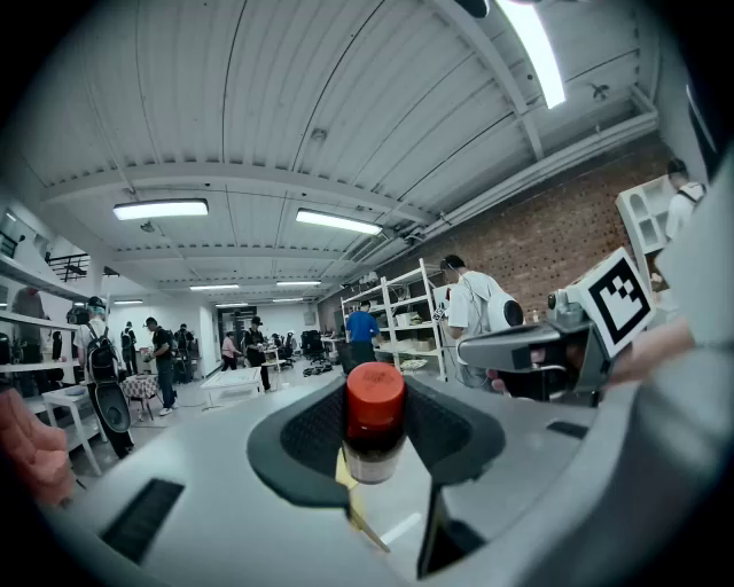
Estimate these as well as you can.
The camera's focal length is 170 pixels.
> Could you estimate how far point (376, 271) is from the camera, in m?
approx. 4.67 metres
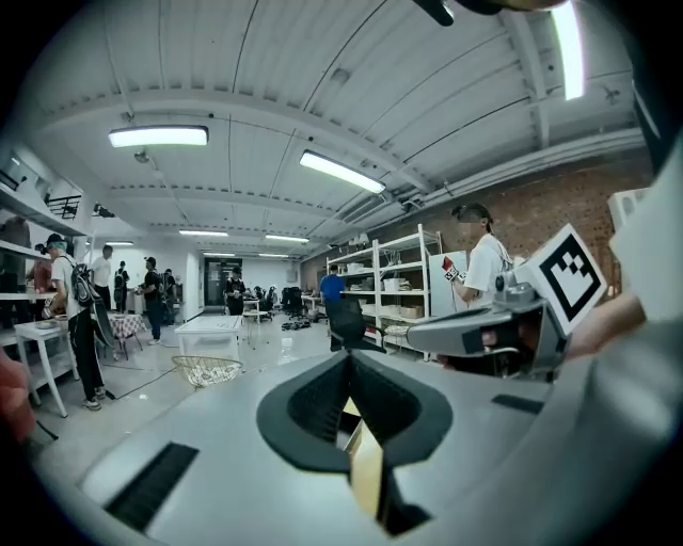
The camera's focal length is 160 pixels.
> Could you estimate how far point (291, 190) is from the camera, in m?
approx. 2.80 metres
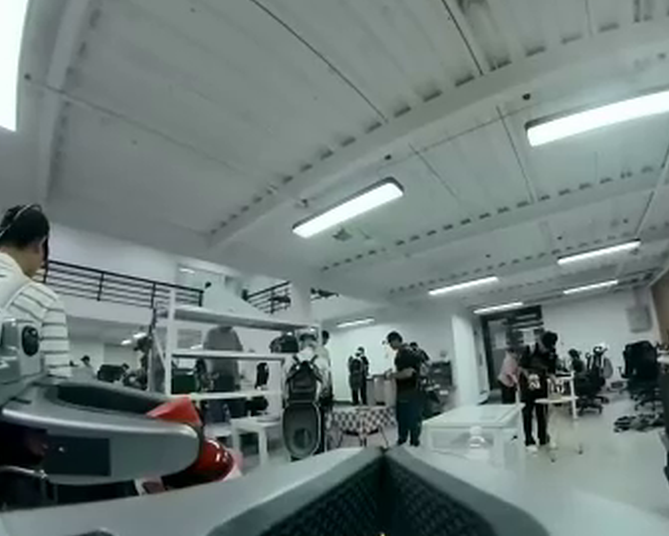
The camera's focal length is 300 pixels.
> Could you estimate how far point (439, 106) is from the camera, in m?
approx. 1.87 metres
